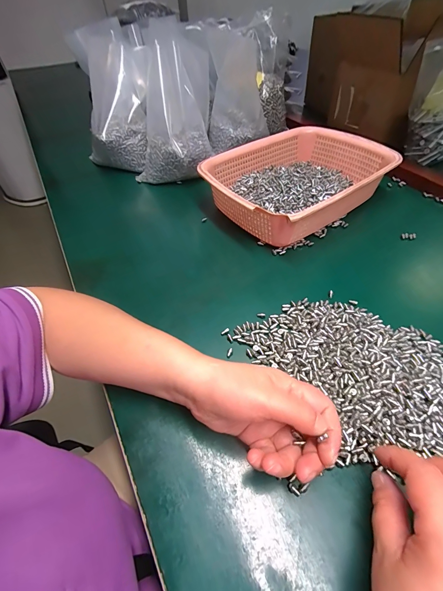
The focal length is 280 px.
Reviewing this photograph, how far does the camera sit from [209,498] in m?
0.229

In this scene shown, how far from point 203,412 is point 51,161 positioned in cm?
71.4

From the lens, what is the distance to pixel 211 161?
472 millimetres

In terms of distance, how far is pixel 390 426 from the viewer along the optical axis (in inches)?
9.75

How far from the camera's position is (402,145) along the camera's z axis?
23.09 inches

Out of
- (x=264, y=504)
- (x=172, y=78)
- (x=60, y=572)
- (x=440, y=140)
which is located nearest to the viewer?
(x=60, y=572)

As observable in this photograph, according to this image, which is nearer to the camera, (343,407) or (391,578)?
(391,578)

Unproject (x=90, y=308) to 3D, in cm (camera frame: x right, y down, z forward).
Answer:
(-13.4, 1.3, 28.9)

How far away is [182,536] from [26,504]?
0.112 metres

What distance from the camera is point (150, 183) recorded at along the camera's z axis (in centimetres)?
57.2

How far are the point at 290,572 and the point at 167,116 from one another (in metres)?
0.587

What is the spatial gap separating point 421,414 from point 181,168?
0.510 meters

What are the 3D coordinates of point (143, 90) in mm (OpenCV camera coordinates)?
(-150, -394, 546)

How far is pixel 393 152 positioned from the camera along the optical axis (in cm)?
45.7

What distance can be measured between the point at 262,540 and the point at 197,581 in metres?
0.052

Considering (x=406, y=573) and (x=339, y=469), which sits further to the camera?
(x=339, y=469)

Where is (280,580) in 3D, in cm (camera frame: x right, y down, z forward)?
(4.1, 19.8, 19.7)

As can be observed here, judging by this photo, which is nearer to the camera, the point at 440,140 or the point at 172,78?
the point at 172,78

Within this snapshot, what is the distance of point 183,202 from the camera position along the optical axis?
593 millimetres

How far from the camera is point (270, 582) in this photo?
0.643 feet

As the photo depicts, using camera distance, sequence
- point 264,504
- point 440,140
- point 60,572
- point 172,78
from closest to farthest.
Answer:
point 60,572
point 264,504
point 172,78
point 440,140

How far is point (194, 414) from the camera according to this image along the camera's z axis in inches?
9.26

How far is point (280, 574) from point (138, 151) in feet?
2.127
